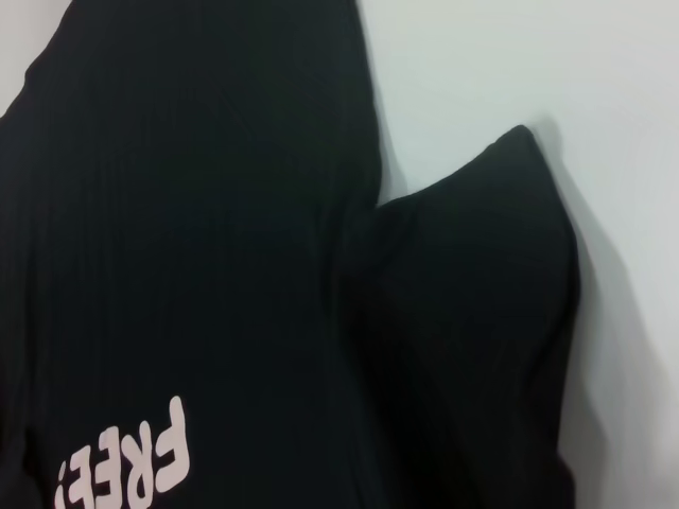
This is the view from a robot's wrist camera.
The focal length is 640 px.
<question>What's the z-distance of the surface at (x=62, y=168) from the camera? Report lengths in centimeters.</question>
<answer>58.5 centimeters.</answer>
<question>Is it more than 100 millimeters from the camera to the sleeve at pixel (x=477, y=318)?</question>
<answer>Yes.</answer>
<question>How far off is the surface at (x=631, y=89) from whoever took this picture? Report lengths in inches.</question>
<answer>8.7 inches.</answer>
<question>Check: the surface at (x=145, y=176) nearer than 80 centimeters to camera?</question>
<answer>Yes.</answer>
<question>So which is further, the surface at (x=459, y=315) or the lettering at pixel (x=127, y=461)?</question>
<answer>The lettering at pixel (x=127, y=461).</answer>
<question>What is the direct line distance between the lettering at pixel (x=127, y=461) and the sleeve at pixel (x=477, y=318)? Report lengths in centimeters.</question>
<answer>26.4 centimeters.</answer>
